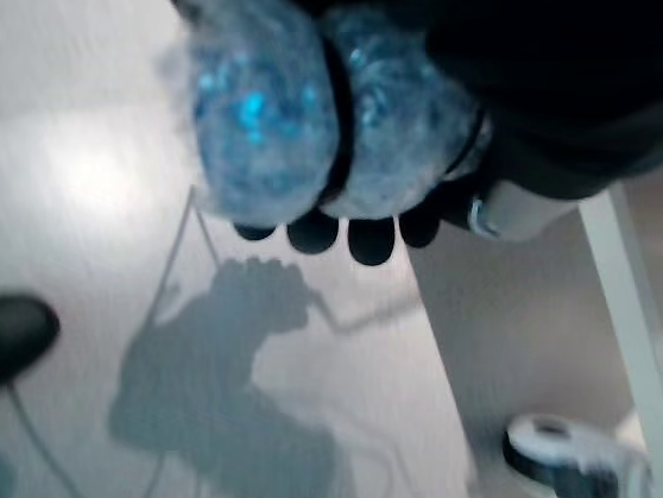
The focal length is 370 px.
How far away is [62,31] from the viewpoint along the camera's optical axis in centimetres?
35.4

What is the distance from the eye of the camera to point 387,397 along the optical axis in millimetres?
420

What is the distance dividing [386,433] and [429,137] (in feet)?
1.345

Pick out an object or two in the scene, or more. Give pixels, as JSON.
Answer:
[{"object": "caster wheel", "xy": [563, 448]}, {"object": "handle", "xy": [308, 117]}, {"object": "bed leg", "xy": [635, 326]}]

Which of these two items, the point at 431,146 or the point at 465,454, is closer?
the point at 431,146

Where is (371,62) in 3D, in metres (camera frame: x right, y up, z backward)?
(0.008, 0.036, -0.072)

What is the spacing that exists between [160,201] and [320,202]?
1.039 ft

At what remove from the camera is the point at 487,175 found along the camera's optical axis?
9.4cm

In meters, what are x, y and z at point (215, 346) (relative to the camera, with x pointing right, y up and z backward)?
(-0.110, -0.093, -0.363)

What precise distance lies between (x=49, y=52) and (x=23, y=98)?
0.047m

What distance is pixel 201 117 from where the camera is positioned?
75 millimetres

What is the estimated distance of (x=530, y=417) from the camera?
473 mm

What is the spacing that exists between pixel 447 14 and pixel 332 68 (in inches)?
0.88

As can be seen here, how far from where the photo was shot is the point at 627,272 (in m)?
0.328

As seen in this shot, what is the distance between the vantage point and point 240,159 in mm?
70

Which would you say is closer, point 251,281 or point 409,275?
point 251,281

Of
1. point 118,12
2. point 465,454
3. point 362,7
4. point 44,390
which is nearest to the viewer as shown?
point 362,7

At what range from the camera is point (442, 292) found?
0.467 metres
